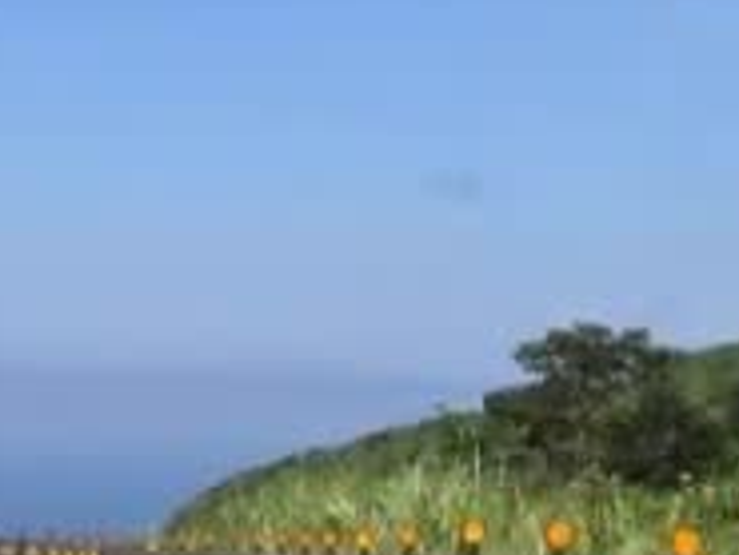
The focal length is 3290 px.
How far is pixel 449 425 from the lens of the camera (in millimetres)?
57028

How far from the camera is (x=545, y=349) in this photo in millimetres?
55481

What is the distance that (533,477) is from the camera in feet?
124

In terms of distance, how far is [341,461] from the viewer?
58667 mm

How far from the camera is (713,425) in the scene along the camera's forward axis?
176 ft

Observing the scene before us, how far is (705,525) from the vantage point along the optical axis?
22241 millimetres

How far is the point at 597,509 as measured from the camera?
86.0 feet

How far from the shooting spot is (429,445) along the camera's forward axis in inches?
2052

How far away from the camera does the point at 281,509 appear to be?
4475 cm
